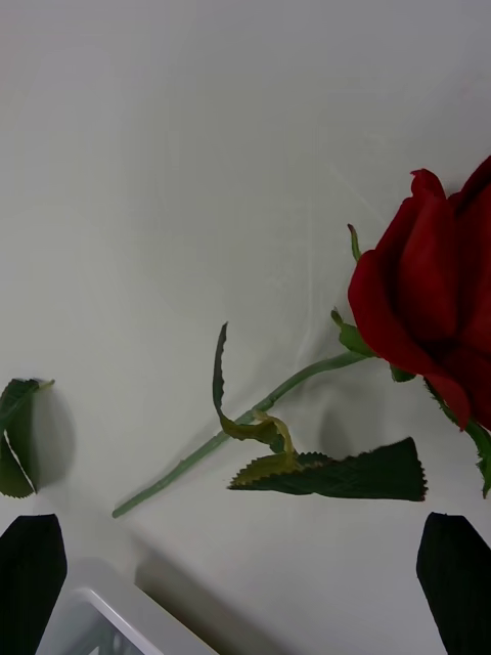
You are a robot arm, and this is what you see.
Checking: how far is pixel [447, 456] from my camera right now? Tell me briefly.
Close to 16.2cm.
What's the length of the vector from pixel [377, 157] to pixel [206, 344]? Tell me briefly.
Roughly 12.0cm in a straight line.
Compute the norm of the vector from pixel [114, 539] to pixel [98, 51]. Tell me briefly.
My estimate is 31.6cm.
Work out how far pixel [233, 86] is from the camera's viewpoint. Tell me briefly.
17.7cm from the camera.
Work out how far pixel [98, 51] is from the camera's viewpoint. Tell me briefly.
About 21.1cm from the camera.
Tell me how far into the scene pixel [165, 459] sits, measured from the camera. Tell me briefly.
Estimated at 24.8cm.
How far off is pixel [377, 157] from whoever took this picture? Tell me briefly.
Approximately 15.3cm.
